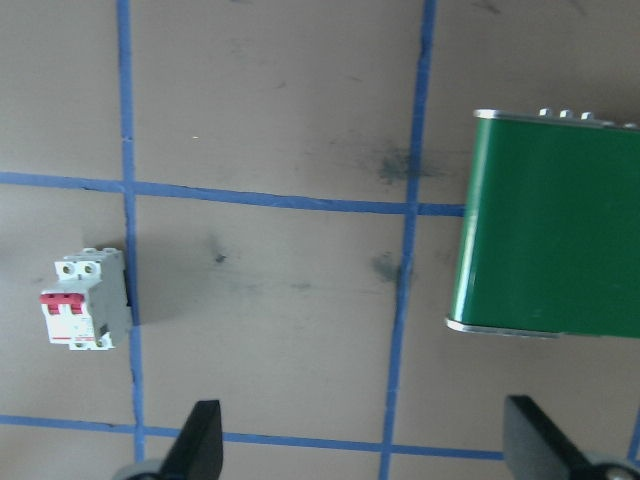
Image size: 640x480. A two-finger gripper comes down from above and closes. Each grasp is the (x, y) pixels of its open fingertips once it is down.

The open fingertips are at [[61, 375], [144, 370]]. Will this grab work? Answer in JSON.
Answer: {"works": false, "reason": "misses"}

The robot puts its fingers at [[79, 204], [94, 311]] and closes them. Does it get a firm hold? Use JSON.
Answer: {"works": false, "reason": "finger_hits_object"}

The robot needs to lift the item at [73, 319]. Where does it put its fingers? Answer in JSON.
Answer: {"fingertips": [[80, 253], [102, 353]]}

